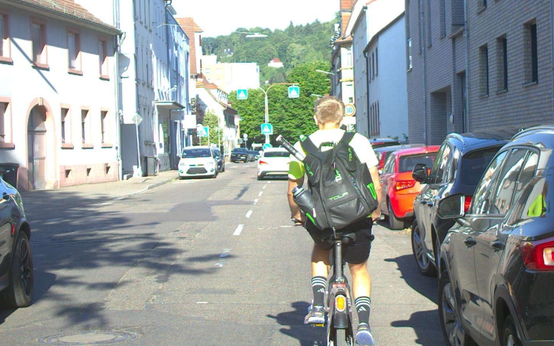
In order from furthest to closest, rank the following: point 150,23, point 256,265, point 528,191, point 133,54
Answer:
point 150,23, point 133,54, point 256,265, point 528,191

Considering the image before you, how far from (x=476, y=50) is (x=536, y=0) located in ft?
25.1

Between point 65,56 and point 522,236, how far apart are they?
44182mm

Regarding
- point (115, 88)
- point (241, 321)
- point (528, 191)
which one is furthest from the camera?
point (115, 88)

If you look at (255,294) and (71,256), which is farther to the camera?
(71,256)

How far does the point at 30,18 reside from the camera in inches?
1809

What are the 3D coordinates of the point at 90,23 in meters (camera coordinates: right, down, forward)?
(-7.66, -6.11, 52.62)

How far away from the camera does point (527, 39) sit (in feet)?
90.0

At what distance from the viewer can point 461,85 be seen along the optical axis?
39301mm

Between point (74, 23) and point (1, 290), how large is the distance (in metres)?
40.5

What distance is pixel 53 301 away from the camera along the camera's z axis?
41.6 ft

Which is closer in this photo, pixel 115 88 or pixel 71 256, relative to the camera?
pixel 71 256

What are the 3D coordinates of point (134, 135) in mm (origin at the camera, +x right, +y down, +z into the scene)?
(-7185, -1865, 64321)

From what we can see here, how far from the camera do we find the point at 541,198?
6.60 meters

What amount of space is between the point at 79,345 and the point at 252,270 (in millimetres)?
5766

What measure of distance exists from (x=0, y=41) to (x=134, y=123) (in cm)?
2167

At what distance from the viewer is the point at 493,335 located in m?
7.66

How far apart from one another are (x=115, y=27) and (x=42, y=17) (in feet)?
27.1

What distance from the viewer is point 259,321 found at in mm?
11316

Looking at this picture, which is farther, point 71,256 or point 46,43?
point 46,43

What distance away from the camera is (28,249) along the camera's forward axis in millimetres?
12183

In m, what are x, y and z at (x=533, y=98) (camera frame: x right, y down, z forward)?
(5.31, -1.54, 26.73)

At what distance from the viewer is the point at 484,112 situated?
110 ft
